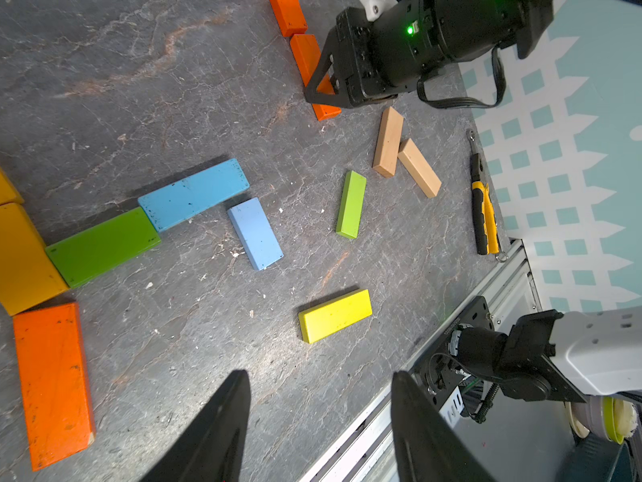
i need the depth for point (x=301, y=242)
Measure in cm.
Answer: 29.1
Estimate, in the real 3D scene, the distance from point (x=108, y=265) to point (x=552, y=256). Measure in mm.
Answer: 720
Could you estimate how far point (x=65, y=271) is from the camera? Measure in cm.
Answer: 17.6
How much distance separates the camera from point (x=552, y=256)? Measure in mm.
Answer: 553
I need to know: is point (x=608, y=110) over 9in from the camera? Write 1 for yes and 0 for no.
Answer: 1
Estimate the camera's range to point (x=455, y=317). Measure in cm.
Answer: 43.1
